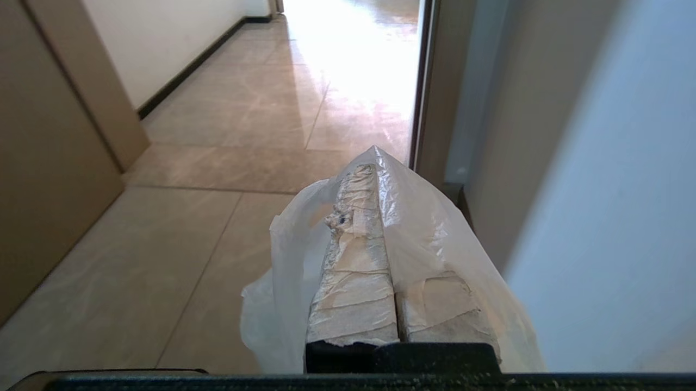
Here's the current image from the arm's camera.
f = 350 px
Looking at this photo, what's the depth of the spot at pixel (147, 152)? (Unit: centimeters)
133.4 centimeters

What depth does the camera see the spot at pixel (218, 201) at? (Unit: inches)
43.9 inches

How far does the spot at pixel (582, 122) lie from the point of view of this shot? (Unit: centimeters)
44.9 centimeters

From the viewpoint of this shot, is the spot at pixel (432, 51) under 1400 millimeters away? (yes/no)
yes

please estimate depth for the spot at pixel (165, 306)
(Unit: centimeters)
84.0 centimeters

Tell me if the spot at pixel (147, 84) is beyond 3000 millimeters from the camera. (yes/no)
no

